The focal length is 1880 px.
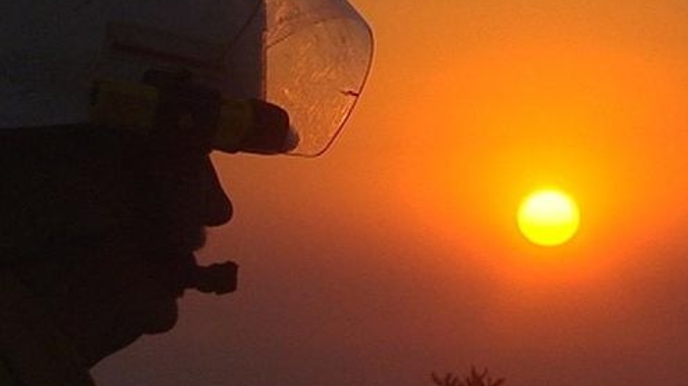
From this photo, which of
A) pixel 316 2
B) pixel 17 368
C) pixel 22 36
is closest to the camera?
pixel 17 368

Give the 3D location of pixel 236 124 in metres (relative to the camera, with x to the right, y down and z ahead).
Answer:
(-0.20, -0.13, 3.48)

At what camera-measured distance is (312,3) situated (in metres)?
4.17

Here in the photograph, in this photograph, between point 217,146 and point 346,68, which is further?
point 346,68

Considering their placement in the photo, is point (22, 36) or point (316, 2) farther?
point (316, 2)

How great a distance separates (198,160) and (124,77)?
0.21m

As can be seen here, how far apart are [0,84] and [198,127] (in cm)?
37

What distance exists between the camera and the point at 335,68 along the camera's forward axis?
4.36 metres

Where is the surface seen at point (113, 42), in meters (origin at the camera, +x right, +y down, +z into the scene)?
(-0.42, -0.27, 3.39)

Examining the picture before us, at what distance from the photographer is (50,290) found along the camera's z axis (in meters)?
3.22

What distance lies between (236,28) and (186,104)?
0.28 metres

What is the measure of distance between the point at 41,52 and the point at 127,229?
0.36m

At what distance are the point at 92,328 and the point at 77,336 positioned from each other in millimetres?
35

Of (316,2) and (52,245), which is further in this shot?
(316,2)

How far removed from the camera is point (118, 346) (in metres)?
3.34

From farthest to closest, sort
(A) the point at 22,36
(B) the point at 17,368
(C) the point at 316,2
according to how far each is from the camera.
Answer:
(C) the point at 316,2
(A) the point at 22,36
(B) the point at 17,368

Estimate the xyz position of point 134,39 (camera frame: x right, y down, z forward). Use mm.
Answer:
(-380, -278, 3401)

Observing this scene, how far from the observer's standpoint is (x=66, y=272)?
3232 mm

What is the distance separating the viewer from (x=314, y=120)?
14.0 ft

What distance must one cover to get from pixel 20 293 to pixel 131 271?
0.95 feet

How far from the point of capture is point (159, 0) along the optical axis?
11.2 ft

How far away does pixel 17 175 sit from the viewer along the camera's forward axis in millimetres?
3262

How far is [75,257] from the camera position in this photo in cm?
325
